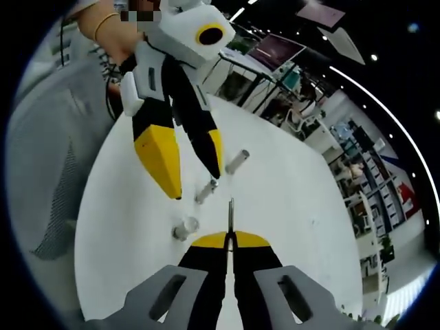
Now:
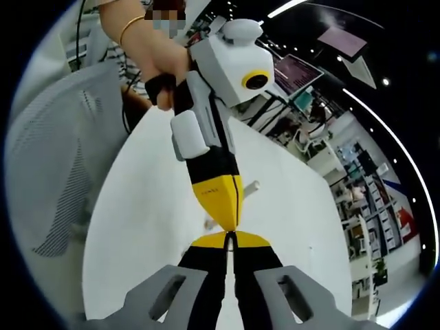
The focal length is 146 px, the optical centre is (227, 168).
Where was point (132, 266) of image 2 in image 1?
[121, 253]
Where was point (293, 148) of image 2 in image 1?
[286, 128]
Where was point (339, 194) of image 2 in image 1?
[338, 172]
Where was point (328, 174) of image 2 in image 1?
[325, 153]
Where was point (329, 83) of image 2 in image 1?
[315, 61]
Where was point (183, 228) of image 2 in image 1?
[172, 208]
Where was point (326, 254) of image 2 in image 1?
[331, 230]
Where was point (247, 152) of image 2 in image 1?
[236, 130]
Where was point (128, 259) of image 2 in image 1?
[117, 246]
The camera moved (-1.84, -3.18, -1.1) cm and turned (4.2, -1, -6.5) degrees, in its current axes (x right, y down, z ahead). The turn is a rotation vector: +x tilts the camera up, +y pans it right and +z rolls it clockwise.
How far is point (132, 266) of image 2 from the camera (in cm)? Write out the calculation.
Same point in image 1: (121, 253)
Lens distortion: too large to triangulate
Depth by eye ~ 13.8 cm
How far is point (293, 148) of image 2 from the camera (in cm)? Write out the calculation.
Same point in image 1: (286, 128)
Lens distortion: too large to triangulate
Depth by eye ~ 280.1 cm
